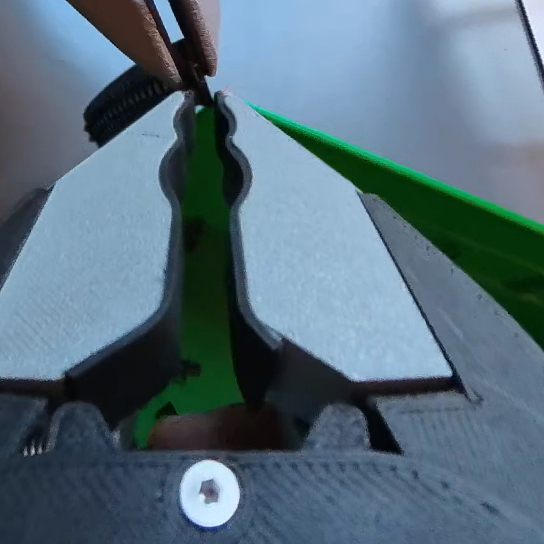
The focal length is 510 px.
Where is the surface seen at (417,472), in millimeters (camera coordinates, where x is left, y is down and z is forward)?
(-14, 19, 61)

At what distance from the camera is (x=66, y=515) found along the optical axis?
0.175 ft

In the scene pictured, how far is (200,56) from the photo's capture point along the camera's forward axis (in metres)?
0.133

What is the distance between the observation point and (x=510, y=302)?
0.302 m

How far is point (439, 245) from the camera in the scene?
26.0 centimetres

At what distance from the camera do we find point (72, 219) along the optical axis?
8.6cm

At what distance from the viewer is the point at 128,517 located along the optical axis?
0.054m

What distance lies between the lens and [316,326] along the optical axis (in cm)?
7.7

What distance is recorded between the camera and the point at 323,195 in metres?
0.097

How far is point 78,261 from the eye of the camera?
79mm
